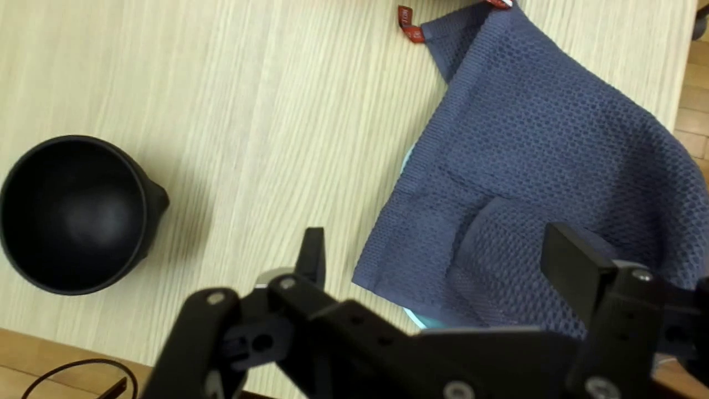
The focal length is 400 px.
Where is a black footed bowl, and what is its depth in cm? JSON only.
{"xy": [75, 216], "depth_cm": 35.1}
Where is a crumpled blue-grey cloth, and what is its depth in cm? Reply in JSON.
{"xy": [515, 150], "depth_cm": 31.3}
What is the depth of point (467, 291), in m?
0.298
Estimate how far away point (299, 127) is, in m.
0.360
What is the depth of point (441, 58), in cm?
35.0
